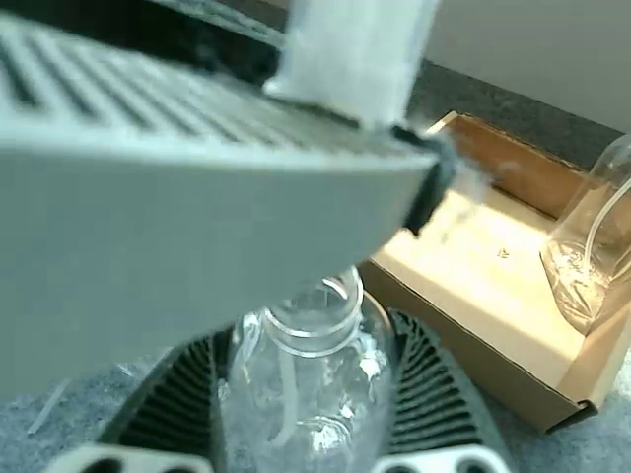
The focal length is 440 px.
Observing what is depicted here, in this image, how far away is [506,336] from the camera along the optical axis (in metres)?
0.248

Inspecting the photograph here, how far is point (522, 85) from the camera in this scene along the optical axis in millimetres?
413

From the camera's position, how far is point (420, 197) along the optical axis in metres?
0.072

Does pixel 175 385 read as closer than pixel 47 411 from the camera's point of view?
Yes

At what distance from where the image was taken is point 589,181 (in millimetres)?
250

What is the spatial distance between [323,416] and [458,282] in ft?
0.591

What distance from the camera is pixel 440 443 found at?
3.13 inches

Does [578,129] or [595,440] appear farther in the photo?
[578,129]

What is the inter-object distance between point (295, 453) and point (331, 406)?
0.58 inches

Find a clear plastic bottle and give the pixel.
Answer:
[306, 388]

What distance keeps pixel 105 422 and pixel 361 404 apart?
154 mm

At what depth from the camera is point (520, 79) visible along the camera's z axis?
0.410 m

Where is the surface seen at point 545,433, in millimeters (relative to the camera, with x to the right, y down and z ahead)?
(106, 95, 215)

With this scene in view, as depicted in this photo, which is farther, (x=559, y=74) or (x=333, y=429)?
(x=559, y=74)

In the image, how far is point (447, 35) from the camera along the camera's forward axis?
1.379 feet

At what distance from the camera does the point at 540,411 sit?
8.04 inches

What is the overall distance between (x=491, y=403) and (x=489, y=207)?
13.8 centimetres

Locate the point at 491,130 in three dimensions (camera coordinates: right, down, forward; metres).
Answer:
(0.114, -0.073, 0.307)
